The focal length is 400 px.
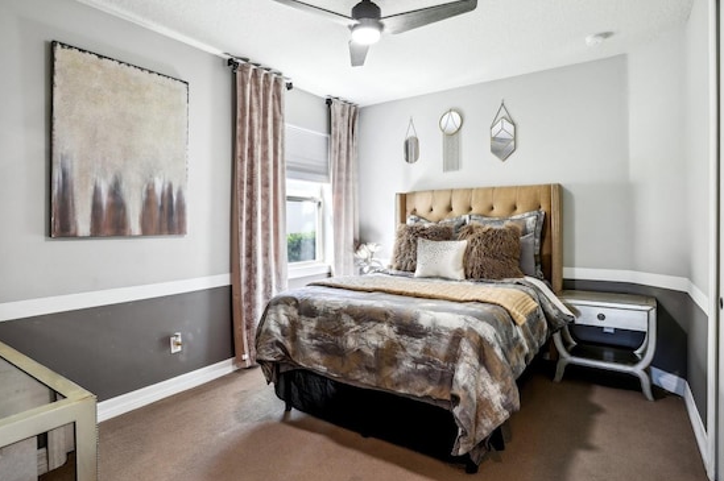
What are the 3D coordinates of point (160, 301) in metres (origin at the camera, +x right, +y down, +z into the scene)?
(-1.48, 0.44, 2.98)

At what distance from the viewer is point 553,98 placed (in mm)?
3623

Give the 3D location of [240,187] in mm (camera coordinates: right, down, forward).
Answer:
(-1033, -453, 3424)

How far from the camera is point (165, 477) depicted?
6.72ft

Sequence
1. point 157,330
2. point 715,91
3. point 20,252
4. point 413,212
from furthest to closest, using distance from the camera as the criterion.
1. point 413,212
2. point 157,330
3. point 20,252
4. point 715,91

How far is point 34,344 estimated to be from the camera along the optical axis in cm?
236

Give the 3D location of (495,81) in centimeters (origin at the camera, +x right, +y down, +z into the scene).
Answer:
(131, -158, 392)

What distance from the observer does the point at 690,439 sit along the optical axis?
7.58ft

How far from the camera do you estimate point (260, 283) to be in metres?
3.54

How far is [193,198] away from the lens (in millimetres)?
3171

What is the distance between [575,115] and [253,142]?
284 centimetres

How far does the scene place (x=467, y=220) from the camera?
12.5 feet

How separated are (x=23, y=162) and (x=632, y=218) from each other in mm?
4264

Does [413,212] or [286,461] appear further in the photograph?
[413,212]

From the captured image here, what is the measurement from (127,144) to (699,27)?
12.0 feet

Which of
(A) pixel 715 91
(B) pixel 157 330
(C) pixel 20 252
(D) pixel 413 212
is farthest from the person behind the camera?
(D) pixel 413 212

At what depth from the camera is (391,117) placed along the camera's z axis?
4.64 metres

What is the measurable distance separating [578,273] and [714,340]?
1624 millimetres

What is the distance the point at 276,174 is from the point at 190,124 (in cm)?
87

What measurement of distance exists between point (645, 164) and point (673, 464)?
85.1 inches

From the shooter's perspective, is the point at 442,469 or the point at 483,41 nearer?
the point at 442,469

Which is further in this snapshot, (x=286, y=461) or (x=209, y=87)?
(x=209, y=87)

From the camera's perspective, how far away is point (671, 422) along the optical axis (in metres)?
2.52
